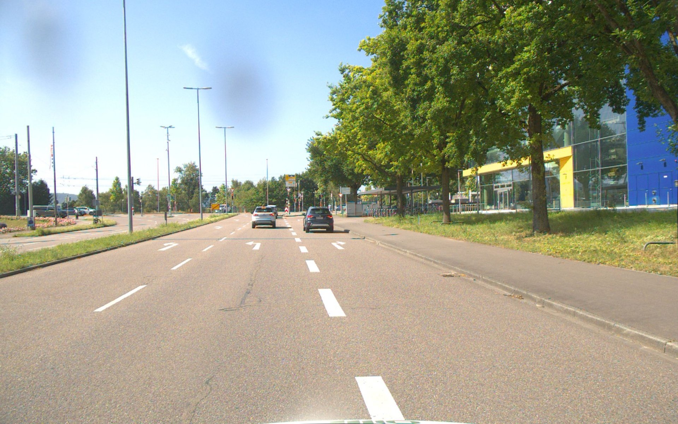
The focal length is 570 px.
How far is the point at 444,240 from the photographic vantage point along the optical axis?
22774mm

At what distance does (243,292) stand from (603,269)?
24.3 ft

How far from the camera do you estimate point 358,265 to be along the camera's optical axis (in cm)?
1528

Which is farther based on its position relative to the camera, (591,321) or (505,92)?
(505,92)

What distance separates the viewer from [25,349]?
6.22 meters

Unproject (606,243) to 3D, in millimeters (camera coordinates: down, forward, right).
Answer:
(961, 16395, 7518)

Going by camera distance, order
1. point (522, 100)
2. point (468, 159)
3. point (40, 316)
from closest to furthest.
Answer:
point (40, 316) → point (522, 100) → point (468, 159)

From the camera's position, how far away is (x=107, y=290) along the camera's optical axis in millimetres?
10806

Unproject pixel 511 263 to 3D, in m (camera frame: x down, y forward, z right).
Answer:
(1.26, 13.85, 4.07)

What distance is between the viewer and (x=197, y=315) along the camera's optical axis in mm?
8207

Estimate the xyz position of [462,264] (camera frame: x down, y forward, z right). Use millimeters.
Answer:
(1329, 14221, 2948)

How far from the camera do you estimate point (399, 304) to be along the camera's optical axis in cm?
914

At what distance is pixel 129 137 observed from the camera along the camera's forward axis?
2782 centimetres

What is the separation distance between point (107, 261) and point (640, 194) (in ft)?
120

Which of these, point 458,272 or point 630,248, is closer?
point 458,272

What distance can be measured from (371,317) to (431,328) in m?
1.05

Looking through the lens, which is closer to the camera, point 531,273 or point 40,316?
point 40,316

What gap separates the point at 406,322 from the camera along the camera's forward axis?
25.5ft

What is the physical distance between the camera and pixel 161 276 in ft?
42.6

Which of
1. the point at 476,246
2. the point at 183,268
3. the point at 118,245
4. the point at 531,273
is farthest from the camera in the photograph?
the point at 118,245

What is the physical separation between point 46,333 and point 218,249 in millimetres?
13909

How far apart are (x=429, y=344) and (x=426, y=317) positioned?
168cm

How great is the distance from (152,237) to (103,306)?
20.0m
